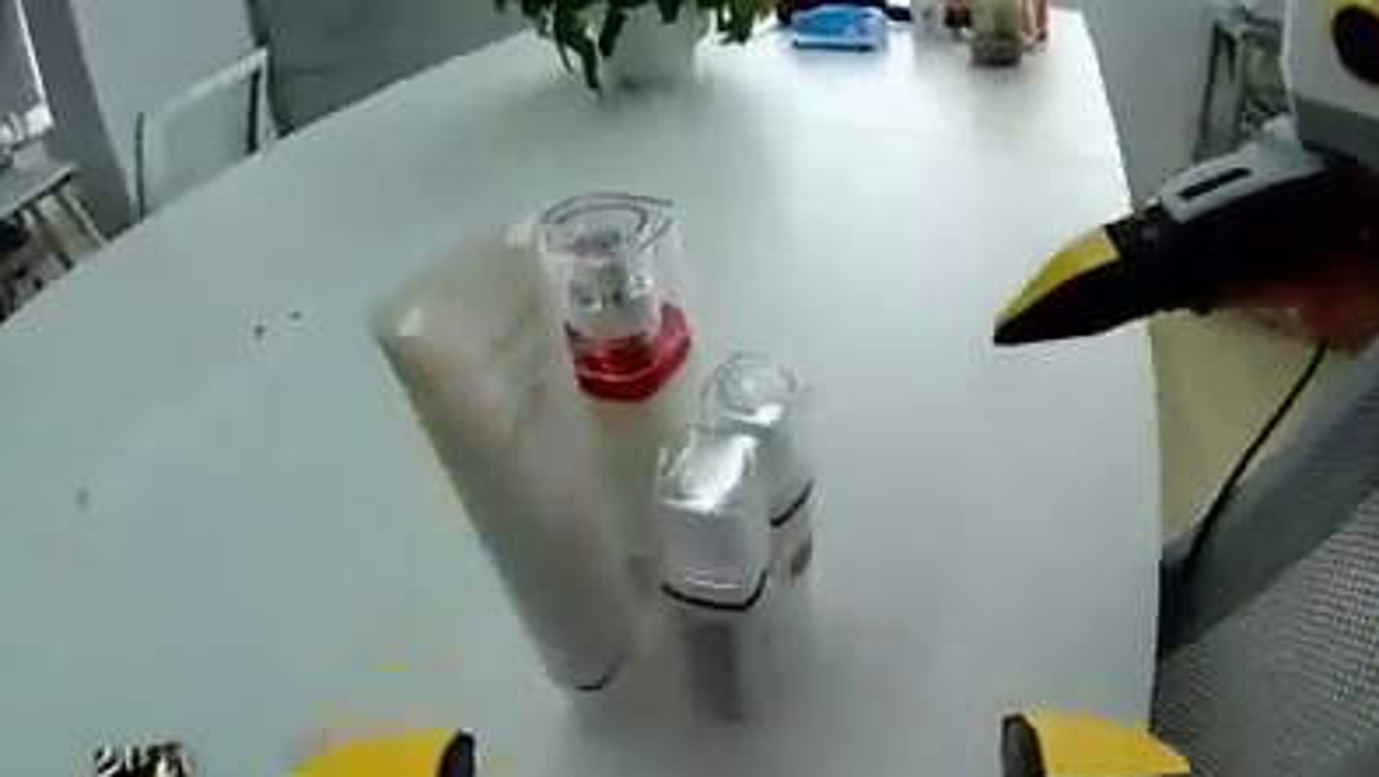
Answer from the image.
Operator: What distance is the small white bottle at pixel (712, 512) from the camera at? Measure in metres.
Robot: 0.181 meters
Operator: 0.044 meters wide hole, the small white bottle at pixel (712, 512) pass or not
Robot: yes
